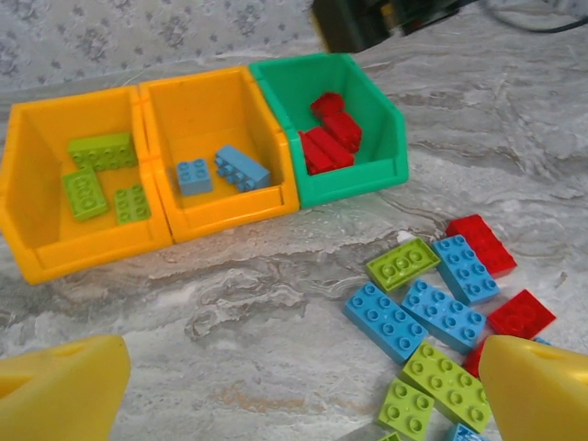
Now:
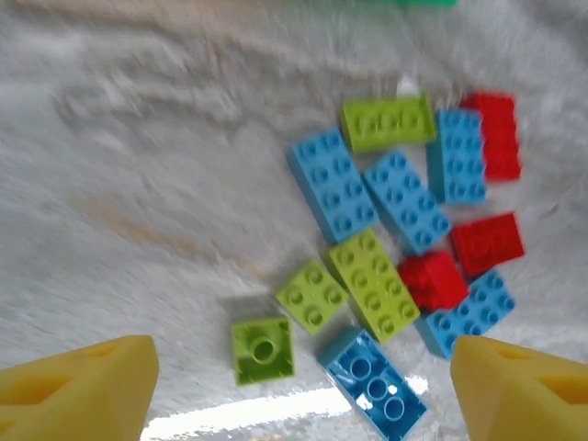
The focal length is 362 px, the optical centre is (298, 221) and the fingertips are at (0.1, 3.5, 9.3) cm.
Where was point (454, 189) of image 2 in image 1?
[471, 289]
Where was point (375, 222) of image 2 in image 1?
[426, 335]
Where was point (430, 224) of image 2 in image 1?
[467, 321]
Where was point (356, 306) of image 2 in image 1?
[443, 406]
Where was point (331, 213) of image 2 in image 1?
[391, 339]
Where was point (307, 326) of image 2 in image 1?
[413, 436]
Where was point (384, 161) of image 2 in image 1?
[411, 289]
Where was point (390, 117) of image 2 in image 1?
[402, 259]
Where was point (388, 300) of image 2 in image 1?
[466, 392]
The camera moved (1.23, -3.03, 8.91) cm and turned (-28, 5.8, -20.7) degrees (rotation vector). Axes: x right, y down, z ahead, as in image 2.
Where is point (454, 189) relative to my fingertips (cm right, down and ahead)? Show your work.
Same point in image 1: (471, 289)
Lens distortion: small
Corrected for the turn = (471, 289) rotated by (28, -5.8, 20.7) degrees = (425, 162)
Parallax in x = 425 - 454 = -29 px
Pixels from centre = 425 - 298 = 127 px
Depth = (focal length * move right - pixels from centre * move ahead) / parallax = (362 * 1.23 - 127 * 8.91) / (-29) = (445.26 - 1131.57) / (-29) = -686.31 / (-29) = 23.7 cm
Right of the camera = (x - centre x) * depth / focal length = (454 - 298) * 23.7 / 362 = 10.2 cm
Down from the camera = (y - centre y) * depth / focal length = (189 - 221) * 23.7 / 362 = -2.1 cm
Offset = (right, down, depth) - fingertips = (10.2, -2.1, 23.7) - (0.1, 3.5, 9.3) = (10.1, -5.6, 14.4) cm
If I closed now, would that point be between the fingertips? no
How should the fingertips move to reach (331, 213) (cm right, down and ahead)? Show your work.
Same point in image 1: (391, 339)
Lens distortion: small
Corrected for the turn = (391, 339) rotated by (28, -5.8, 20.7) degrees = (336, 178)
Parallax in y = 178 - 213 = -35 px
Pixels from centre = 178 - 221 = -43 px
Depth = (focal length * move down - pixels from centre * move ahead) / parallax = (362 * (-3.03) - (-43) * 8.91) / (-35) = (-1096.86 - (-383.13)) / (-35) = -713.73 / (-35) = 20.4 cm
Right of the camera = (x - centre x) * depth / focal length = (331 - 298) * 20.4 / 362 = 1.9 cm
Down from the camera = (y - centre y) * depth / focal length = (213 - 221) * 20.4 / 362 = -0.5 cm
Offset = (right, down, depth) - fingertips = (1.9, -0.5, 20.4) - (0.1, 3.5, 9.3) = (1.8, -4.0, 11.1) cm
If I closed now, would that point be between the fingertips? no
